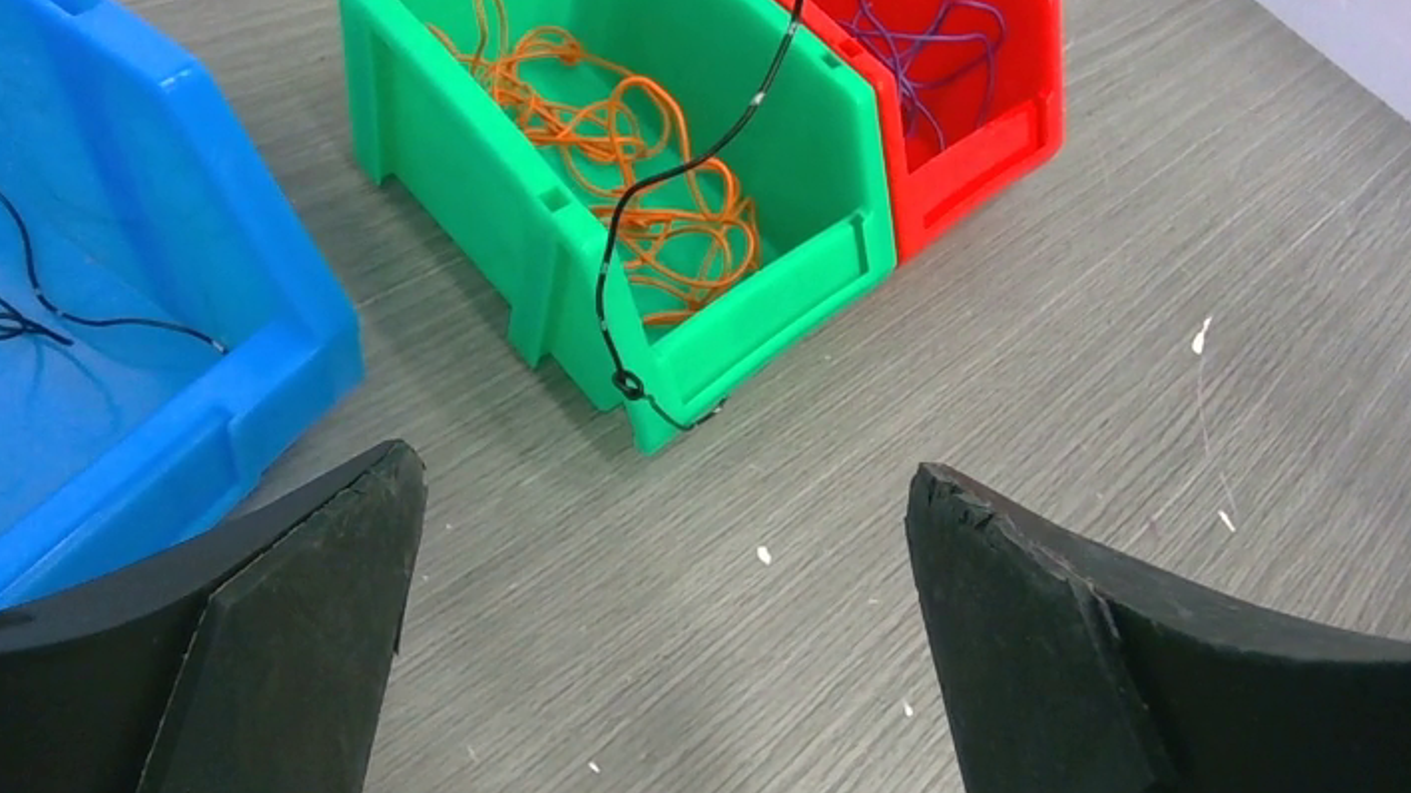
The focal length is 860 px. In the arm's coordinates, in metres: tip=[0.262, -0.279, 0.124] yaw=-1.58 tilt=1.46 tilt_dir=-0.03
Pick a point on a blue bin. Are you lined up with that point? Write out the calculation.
Blue bin: at (46, 457)
Where the gripper would land, going straight down: (581, 662)
Error right in the picture ≈ -0.148 m
Error up in the picture ≈ 0.044 m
Picture right, in the arm's axes = (cos(yaw), sin(yaw)) = (cos(-1.58), sin(-1.58)) = (-0.009, -1.000)
Picture up, in the arm's axes = (-sin(yaw), cos(yaw)) = (1.000, -0.009)
Move = error right * picture right + error up * picture up = -0.148 * (-0.009, -1.000) + 0.044 * (1.000, -0.009) = (0.045, 0.148) m
Goal = tip + move = (0.262, -0.279) + (0.045, 0.148) = (0.307, -0.131) m
Length of the move = sqrt(0.045^2 + 0.148^2) = 0.155 m
Lined up (within 0.02 m)? 0.155 >= 0.02, so no
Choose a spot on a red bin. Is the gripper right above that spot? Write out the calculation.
Red bin: at (945, 178)
Where the gripper would land, going straight down: (581, 662)
Error right in the picture ≈ 0.118 m
Error up in the picture ≈ 0.172 m
Picture right, in the arm's axes = (cos(yaw), sin(yaw)) = (cos(-1.58), sin(-1.58)) = (-0.009, -1.000)
Picture up, in the arm's axes = (-sin(yaw), cos(yaw)) = (1.000, -0.009)
Move = error right * picture right + error up * picture up = 0.118 * (-0.009, -1.000) + 0.172 * (1.000, -0.009) = (0.171, -0.120) m
Goal = tip + move = (0.262, -0.279) + (0.171, -0.120) = (0.433, -0.399) m
Length of the move = sqrt(0.171^2 + (-0.120)^2) = 0.209 m
Lined up (within 0.02 m)? 0.209 >= 0.02, so no
